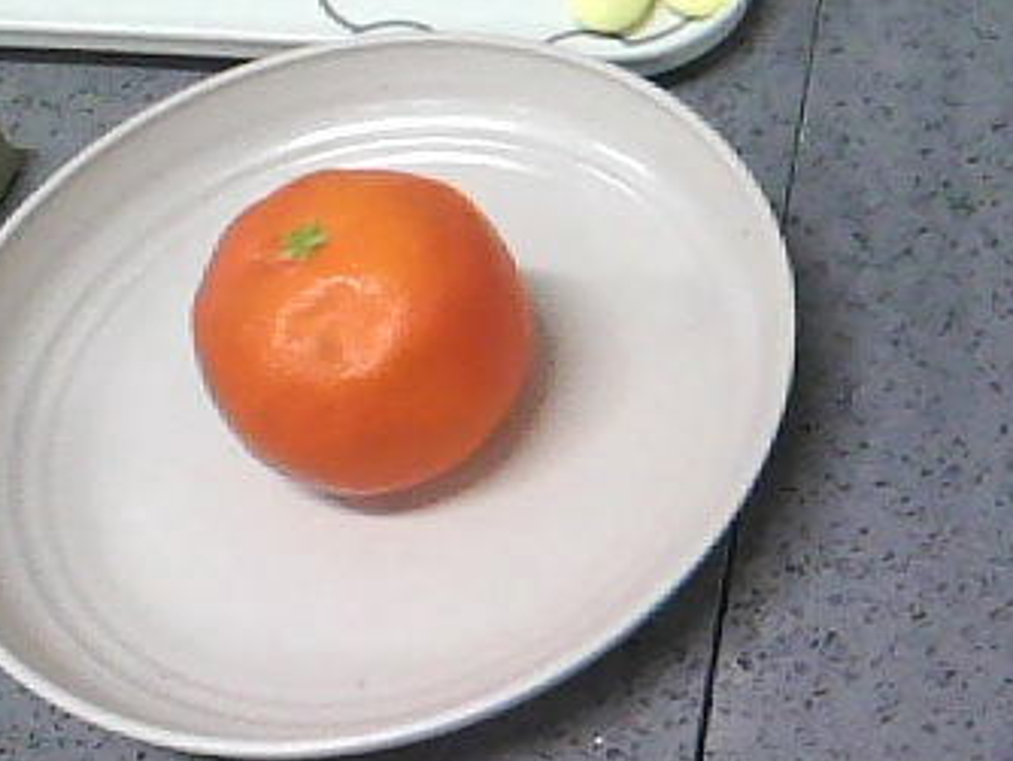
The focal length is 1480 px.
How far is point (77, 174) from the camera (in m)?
0.363
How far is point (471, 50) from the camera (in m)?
0.370
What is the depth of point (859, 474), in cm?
31.6
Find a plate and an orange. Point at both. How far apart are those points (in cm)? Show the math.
Plate: at (192, 601), depth ~ 32.3 cm
Orange: at (359, 298), depth ~ 28.9 cm
Gap in the image plane ~ 7.3 cm
Depth gap = 32.3 - 28.9 = 3.4 cm
Total distance = sqrt(gap in the image plane**2 + depth gap**2) = sqrt(7.3**2 + 3.4**2) = 8.1 cm
